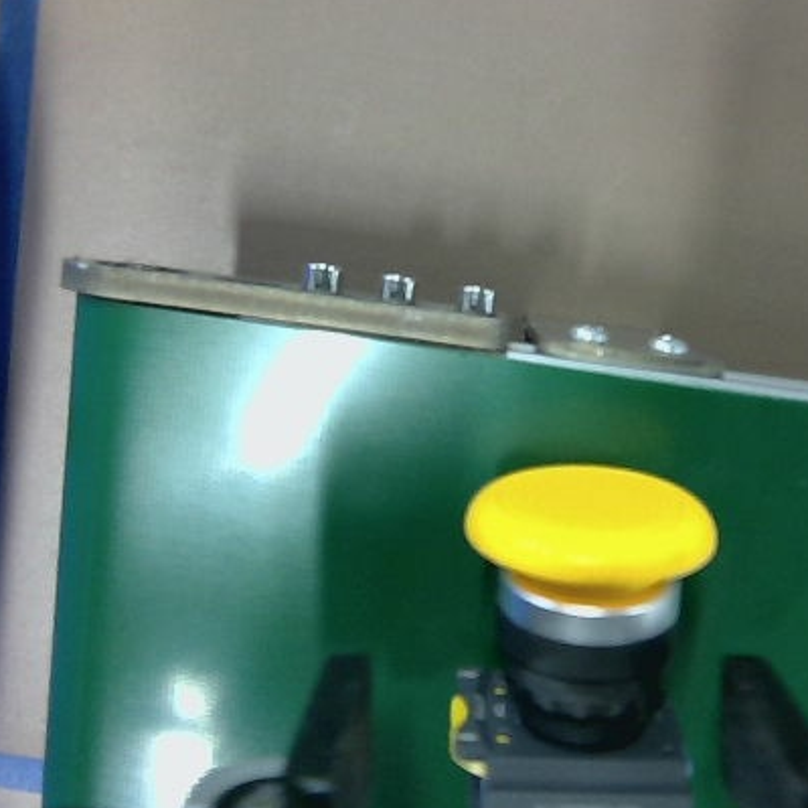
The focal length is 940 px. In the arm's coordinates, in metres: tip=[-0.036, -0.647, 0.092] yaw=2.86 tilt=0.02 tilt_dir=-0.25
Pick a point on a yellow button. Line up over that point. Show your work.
Yellow button: at (586, 533)
Where the gripper would land: (556, 682)
Offset right in the image ≈ 0.005 m
Offset up in the image ≈ 0.027 m
Image right, in the arm's axes = (cos(yaw), sin(yaw)) = (cos(2.86), sin(2.86)) = (-0.961, 0.278)
Image up, in the arm's axes = (-sin(yaw), cos(yaw)) = (-0.278, -0.961)
Move = offset right × image right + offset up × image up = 0.005 × (-0.961, 0.278) + 0.027 × (-0.278, -0.961) = (-0.012, -0.025) m
New position = tip + move = (-0.036, -0.647) + (-0.012, -0.025) = (-0.048, -0.672) m
Length of the move = √((-0.012)² + (-0.025)²) = 0.028 m
Lined up before moving (within 0.02 m)? 0.028 ≥ 0.02, so no
